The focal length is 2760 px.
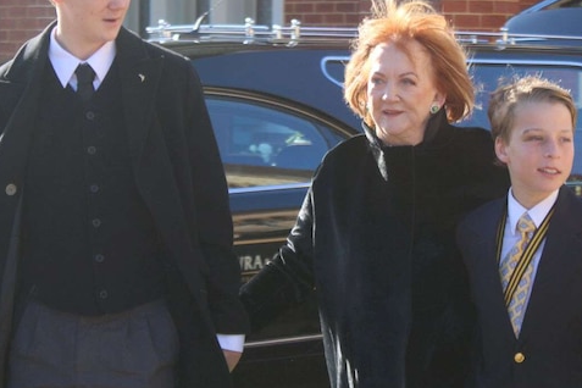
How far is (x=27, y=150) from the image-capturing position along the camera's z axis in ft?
21.6

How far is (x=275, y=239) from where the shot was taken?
12.0m

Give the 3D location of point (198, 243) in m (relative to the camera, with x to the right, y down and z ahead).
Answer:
(-0.23, 0.12, 6.76)

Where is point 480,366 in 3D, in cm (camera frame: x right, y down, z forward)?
(44, 40, 643)

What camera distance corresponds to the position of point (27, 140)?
6.58 metres

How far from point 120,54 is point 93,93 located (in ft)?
0.42

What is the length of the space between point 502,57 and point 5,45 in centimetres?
850

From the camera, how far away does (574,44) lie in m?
14.5

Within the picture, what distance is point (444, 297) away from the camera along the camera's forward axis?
660 cm

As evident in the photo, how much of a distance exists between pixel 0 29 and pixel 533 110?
1497 centimetres

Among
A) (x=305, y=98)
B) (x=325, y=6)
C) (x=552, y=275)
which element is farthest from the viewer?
(x=325, y=6)

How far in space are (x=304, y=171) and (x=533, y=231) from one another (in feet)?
19.3

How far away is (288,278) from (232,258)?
298 millimetres

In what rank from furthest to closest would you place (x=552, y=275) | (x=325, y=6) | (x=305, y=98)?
(x=325, y=6) → (x=305, y=98) → (x=552, y=275)

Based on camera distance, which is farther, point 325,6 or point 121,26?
point 325,6

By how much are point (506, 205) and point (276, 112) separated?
5737 millimetres

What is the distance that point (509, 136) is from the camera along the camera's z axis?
21.0 ft

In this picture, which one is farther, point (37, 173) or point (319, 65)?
point (319, 65)

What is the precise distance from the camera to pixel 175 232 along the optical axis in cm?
657

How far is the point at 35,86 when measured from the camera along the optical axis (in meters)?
6.65

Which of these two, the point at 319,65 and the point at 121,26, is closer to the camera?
the point at 121,26

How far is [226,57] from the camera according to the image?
12192mm

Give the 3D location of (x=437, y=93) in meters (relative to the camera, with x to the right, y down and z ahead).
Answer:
(0.35, -0.24, 6.68)
